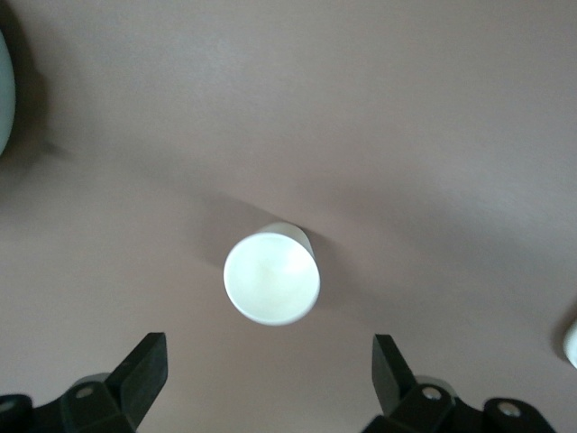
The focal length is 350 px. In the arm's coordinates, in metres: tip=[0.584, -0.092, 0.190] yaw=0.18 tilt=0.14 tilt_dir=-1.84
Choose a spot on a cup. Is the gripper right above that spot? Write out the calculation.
Cup: pixel (270, 278)
Going straight down, the gripper lands at: (288, 260)
Gap right in the image: about -0.016 m
Gap up in the image: about -0.015 m
Image right, in the arm's axes = (cos(yaw), sin(yaw)) = (cos(0.18), sin(0.18)) = (0.984, 0.179)
Image up, in the arm's axes = (-sin(yaw), cos(yaw)) = (-0.179, 0.984)
Move = gap right * image right + gap up * image up = -0.016 * (0.984, 0.179) + (-0.015) * (-0.179, 0.984) = (-0.013, -0.018) m
Goal = tip + move = (0.584, -0.092) + (-0.013, -0.018) = (0.571, -0.110) m
Length of the move = sqrt((-0.013)^2 + (-0.018)^2) = 0.022 m
Lined up (within 0.02 m)? 0.022 >= 0.02, so no
